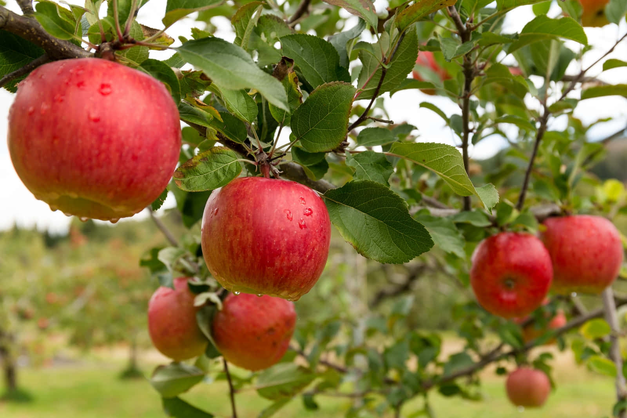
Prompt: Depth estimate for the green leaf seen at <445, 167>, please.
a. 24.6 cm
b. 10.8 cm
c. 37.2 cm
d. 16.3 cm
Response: c.

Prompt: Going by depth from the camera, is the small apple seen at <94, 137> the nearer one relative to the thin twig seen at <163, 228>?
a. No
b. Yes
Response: b.

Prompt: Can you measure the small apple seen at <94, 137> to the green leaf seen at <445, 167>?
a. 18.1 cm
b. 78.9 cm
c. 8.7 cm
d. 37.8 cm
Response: a.

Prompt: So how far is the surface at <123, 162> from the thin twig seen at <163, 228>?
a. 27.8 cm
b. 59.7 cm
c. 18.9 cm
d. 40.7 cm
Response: a.

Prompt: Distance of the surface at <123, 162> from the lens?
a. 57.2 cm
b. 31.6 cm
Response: b.

